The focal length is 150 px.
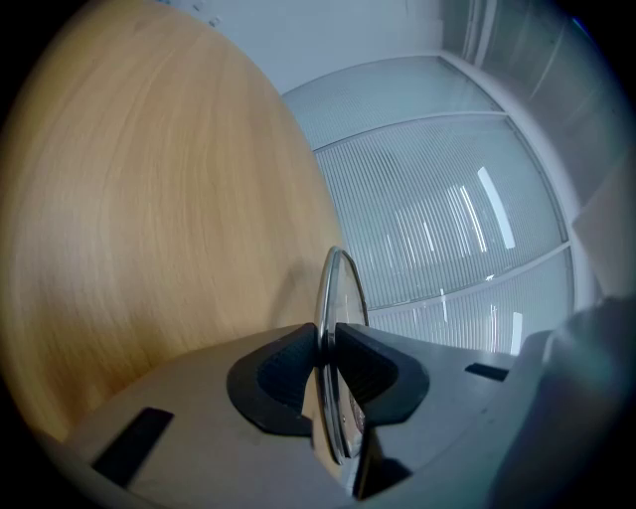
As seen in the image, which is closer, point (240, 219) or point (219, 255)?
point (219, 255)

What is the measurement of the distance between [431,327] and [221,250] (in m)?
0.88

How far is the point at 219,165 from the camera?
11.0cm

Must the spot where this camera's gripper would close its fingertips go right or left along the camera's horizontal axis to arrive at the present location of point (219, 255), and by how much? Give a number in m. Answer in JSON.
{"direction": "left", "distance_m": 0.083}

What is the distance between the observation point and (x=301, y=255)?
240 millimetres

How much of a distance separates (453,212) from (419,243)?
0.840 ft

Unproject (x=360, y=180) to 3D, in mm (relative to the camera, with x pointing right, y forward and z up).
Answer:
(234, 789, 415)

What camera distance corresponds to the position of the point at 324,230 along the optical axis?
0.42m

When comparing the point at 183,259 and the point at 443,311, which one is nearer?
the point at 183,259

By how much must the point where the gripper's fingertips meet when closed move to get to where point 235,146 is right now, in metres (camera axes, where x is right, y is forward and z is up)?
(-0.101, 0.023, 0.172)

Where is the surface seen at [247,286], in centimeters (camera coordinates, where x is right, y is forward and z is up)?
(-6.1, 12.0, -2.9)

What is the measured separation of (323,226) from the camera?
0.42 m

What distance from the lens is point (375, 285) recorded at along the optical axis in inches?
28.42

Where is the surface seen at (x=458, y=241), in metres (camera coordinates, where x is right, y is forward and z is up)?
(0.695, 0.588, 0.060)

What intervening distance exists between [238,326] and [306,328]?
0.05m

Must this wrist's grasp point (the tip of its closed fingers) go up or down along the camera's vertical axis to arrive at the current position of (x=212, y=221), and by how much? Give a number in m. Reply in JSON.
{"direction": "up", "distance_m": 0.078}

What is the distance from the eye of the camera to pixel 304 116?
3.219 ft

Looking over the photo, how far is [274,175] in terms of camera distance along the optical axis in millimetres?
210

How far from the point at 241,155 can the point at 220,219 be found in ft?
0.30

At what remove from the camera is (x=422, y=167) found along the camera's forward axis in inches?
26.25

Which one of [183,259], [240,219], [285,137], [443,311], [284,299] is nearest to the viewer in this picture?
[183,259]

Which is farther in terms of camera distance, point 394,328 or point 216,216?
point 394,328

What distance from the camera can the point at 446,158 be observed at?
61.6cm

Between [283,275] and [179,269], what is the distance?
0.12 m

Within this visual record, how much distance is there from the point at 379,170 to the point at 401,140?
0.27m

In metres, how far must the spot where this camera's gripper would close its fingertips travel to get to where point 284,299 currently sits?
0.07

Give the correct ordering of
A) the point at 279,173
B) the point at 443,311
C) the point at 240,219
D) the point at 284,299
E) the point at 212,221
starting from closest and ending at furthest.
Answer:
the point at 212,221 → the point at 240,219 → the point at 284,299 → the point at 279,173 → the point at 443,311
